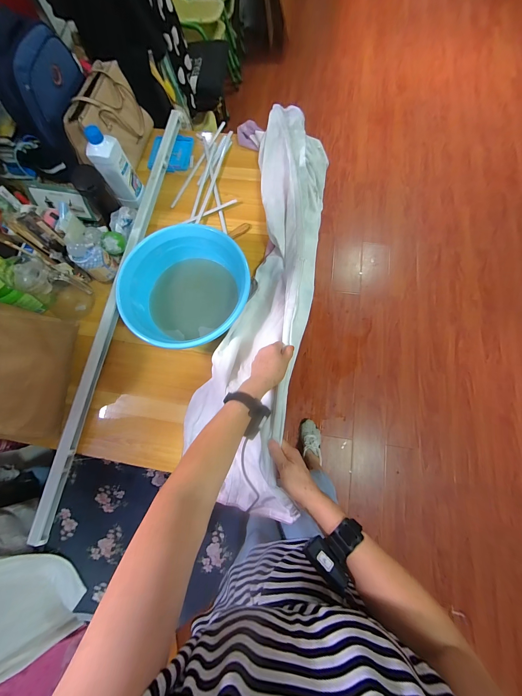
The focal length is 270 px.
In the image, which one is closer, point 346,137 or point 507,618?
point 507,618

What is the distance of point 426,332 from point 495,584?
1154mm

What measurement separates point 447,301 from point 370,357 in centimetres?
56.6

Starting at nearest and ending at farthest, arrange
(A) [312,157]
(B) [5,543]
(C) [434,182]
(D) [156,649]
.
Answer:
(D) [156,649]
(B) [5,543]
(A) [312,157]
(C) [434,182]

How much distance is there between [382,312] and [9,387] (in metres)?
1.58

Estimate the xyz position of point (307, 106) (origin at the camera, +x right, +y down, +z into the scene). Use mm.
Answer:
(335, -1752, 1927)

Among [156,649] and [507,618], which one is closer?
[156,649]

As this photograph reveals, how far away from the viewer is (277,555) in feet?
1.64

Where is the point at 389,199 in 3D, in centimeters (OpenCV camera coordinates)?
(81.3, -94.4, 168.7)

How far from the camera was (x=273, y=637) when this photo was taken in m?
0.28

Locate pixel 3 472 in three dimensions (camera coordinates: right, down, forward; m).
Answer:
(-0.907, 0.436, 0.933)

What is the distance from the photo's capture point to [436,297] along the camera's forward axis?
1.51 m

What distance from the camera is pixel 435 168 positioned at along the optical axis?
5.617ft

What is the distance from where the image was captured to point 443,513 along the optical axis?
1.23 metres

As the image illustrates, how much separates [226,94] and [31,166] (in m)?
1.76

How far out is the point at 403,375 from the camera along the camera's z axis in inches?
55.39

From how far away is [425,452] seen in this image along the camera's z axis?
4.269 ft

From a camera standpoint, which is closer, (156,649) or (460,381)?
(156,649)

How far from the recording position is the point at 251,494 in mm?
606

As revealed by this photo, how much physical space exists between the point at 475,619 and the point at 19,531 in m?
1.74

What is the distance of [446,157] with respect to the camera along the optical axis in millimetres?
1727

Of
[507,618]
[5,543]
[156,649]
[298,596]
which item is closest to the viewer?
[156,649]

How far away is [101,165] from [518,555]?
2.20 meters
